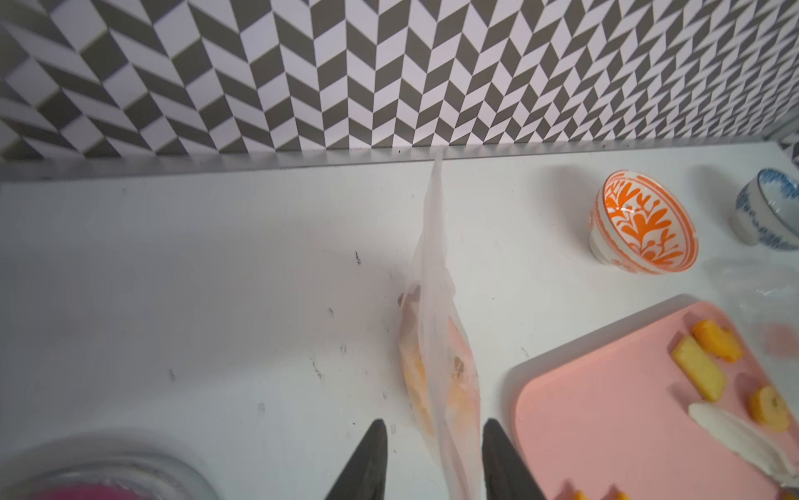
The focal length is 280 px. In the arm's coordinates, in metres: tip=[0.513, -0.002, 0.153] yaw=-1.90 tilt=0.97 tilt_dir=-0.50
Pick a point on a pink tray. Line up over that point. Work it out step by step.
Pink tray: at (606, 429)
Where the gripper would land: (424, 427)
Error right in the image ~ 0.198 m
Error up in the image ~ -0.003 m
Image right, in the arm's axes = (cos(yaw), sin(yaw)) = (cos(-1.90), sin(-1.90)) = (-0.323, -0.946)
Image up, in the arm's axes = (-sin(yaw), cos(yaw)) = (0.946, -0.323)
Move = error right * image right + error up * image up = 0.198 * (-0.323, -0.946) + (-0.003) * (0.946, -0.323) = (-0.067, -0.186) m
Goal = tip + move = (0.513, -0.002) + (-0.067, -0.186) = (0.446, -0.188) m
Distance to move = sqrt((-0.067)**2 + (-0.186)**2) = 0.198 m
Lined up to begin with (within 0.02 m)? 0.198 >= 0.02, so no
